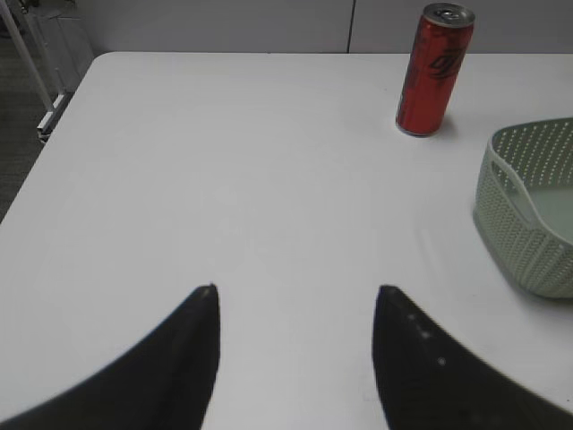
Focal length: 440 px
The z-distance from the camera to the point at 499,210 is 16.1 inches.
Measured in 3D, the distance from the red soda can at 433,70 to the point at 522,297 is 10.4 inches.
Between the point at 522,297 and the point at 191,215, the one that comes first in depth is the point at 522,297.
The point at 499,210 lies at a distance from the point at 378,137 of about 7.6 inches.
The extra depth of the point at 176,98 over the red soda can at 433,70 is 5.2 inches.
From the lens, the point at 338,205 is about 19.2 inches away.
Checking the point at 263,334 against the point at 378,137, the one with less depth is the point at 263,334.
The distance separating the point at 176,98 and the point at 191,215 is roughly 9.1 inches.
